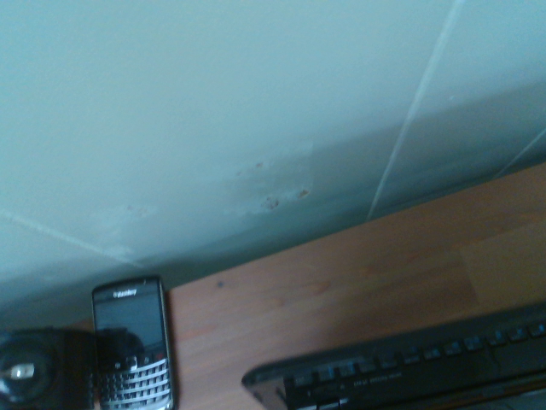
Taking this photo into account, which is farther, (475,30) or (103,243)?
(103,243)

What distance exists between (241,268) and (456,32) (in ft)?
0.885

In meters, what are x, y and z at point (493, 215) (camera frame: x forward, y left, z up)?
(0.456, -0.192, -0.014)

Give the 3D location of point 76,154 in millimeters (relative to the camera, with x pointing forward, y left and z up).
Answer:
(258, 98, 23)

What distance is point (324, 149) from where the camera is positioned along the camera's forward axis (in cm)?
36.2

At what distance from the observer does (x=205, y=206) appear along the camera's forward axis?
394 millimetres

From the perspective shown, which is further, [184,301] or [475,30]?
[184,301]

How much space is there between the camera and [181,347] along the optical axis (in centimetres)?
44.7

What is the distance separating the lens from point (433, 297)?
1.454 feet

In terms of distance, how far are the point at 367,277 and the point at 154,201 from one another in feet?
0.659

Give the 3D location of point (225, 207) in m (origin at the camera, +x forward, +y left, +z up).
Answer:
(0.412, 0.039, -0.006)

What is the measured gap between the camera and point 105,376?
427 millimetres

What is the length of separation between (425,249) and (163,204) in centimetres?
23.1

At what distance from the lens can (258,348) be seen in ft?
1.449

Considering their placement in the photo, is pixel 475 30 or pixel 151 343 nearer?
pixel 475 30

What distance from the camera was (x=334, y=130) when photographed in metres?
0.335

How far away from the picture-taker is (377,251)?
1.491 feet

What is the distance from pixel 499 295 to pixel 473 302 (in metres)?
0.022

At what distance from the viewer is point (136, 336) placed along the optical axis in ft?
1.426

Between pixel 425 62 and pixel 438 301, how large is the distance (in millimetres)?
231

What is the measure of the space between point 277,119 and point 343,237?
19.3 centimetres
